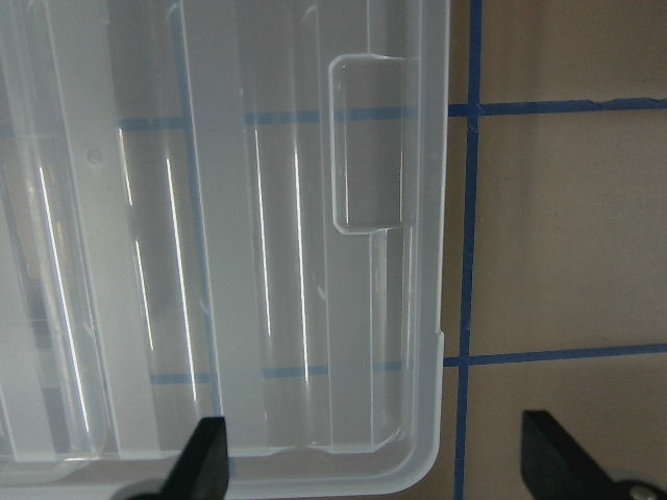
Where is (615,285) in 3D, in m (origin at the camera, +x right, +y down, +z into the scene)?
(0.266, 0.038, 0.464)

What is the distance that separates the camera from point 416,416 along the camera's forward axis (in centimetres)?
28.0

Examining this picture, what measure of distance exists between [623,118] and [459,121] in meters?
0.147

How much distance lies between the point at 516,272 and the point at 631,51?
0.213 m

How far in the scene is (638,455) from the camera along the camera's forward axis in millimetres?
520

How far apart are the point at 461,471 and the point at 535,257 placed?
0.795 ft

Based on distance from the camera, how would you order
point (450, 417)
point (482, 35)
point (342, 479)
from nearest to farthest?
point (342, 479) < point (482, 35) < point (450, 417)

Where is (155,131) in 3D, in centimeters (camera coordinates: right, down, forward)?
(-15.0, -9.4, 39.4)

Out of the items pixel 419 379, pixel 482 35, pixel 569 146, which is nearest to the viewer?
pixel 419 379

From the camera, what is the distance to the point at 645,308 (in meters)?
0.473

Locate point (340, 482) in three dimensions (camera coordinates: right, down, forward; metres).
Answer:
(0.000, 0.151, 0.308)

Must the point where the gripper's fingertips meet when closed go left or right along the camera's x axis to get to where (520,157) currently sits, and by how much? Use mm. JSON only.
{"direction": "right", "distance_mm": 149}

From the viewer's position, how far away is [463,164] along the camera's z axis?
1.398ft

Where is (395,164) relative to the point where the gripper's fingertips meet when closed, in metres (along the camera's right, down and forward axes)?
(0.033, -0.126, 0.222)

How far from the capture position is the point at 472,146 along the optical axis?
0.422 m

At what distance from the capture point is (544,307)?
0.466 m

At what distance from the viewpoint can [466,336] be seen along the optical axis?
0.470m

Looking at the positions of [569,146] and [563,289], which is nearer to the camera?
[569,146]

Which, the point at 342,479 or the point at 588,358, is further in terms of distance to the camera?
the point at 588,358

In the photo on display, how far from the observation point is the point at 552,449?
0.410ft

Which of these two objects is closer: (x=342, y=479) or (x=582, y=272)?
(x=342, y=479)

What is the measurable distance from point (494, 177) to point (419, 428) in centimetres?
24.2

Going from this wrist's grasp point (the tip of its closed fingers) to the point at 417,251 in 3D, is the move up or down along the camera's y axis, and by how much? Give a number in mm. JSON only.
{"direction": "up", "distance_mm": 57}

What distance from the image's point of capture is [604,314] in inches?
18.57

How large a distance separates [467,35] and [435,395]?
29.1 cm

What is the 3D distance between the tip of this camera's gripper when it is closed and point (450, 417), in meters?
0.367

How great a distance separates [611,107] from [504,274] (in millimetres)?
172
